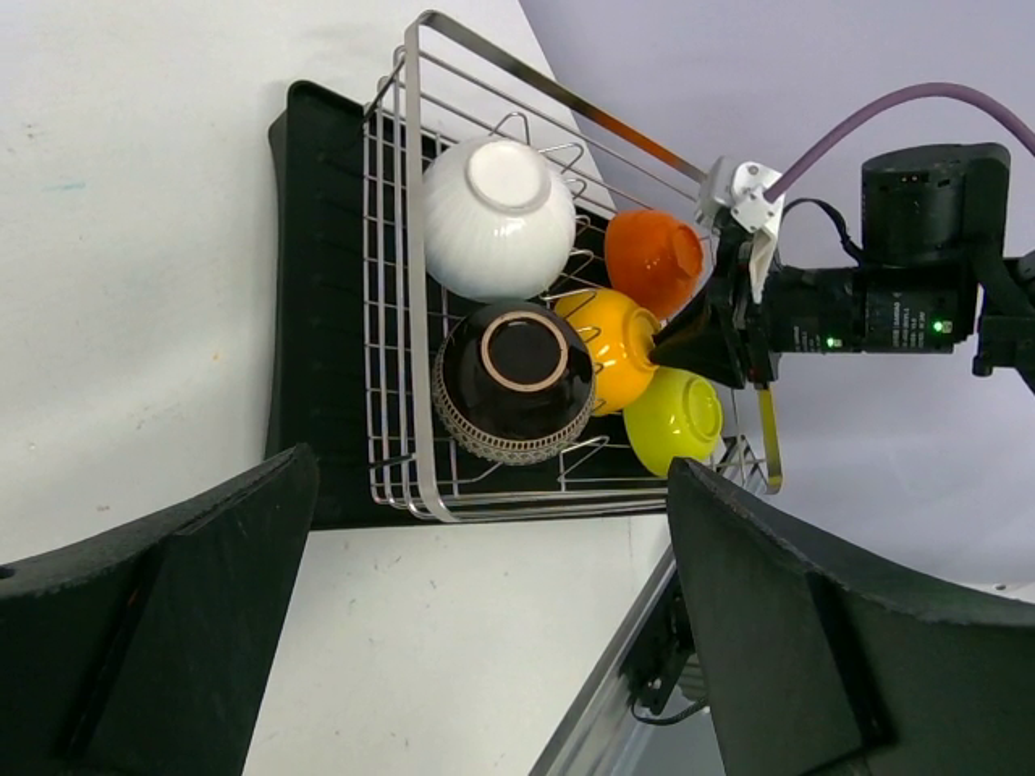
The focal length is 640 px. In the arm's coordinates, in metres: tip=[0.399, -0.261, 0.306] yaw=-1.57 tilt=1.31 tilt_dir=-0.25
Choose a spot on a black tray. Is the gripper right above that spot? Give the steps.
Black tray: at (316, 291)
Spot straight below the gripper: (149, 543)
Gap right in the picture ~ 0.059 m
Gap up in the picture ~ 0.161 m
Picture right, in the arm's axes = (cos(yaw), sin(yaw)) = (cos(-1.57), sin(-1.57)) = (0.001, -1.000)
Picture up, in the arm's axes = (-sin(yaw), cos(yaw)) = (1.000, 0.001)
Move = gap right * picture right + gap up * picture up = 0.059 * (0.001, -1.000) + 0.161 * (1.000, 0.001) = (0.161, -0.059) m
Goal = tip + move = (0.399, -0.261) + (0.161, -0.059) = (0.560, -0.320) m
Distance to move = sqrt(0.161**2 + (-0.059)**2) = 0.171 m
Lined up (within 0.02 m)? 0.171 >= 0.02, so no
